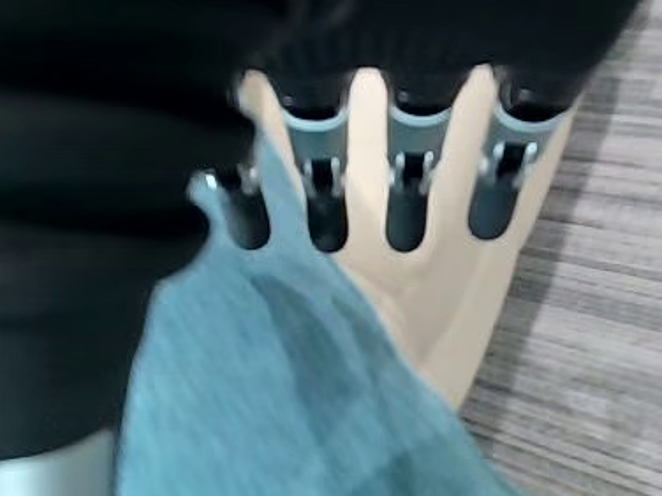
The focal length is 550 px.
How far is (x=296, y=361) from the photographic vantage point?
0.187 meters

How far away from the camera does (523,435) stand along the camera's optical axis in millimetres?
563

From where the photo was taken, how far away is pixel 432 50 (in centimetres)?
8.1

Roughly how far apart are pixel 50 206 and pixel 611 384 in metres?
0.617

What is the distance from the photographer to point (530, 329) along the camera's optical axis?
24.51 inches

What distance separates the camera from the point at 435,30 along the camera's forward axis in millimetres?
78

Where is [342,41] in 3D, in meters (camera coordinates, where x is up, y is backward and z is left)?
(0.027, -0.079, -0.002)

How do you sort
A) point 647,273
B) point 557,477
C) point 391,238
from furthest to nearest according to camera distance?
1. point 647,273
2. point 557,477
3. point 391,238

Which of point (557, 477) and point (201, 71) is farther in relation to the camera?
point (557, 477)

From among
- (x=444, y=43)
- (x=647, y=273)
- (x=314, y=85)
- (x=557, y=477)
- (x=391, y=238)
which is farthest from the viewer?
(x=647, y=273)

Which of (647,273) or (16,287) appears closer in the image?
(16,287)

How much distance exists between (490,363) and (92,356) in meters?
0.606

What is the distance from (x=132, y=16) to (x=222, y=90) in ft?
0.039

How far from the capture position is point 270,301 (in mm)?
199

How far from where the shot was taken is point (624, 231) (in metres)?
0.650

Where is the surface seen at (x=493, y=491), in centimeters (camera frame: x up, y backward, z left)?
(-7.6, -16.4, -5.1)

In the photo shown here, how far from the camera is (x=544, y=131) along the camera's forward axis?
0.424ft

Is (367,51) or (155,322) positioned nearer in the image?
(367,51)

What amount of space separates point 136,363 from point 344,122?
3.74 inches

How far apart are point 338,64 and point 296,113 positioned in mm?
54

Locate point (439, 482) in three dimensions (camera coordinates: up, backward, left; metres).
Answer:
(-0.073, -0.164, -0.034)

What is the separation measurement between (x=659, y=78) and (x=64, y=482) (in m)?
0.859

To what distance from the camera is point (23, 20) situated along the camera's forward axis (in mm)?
49
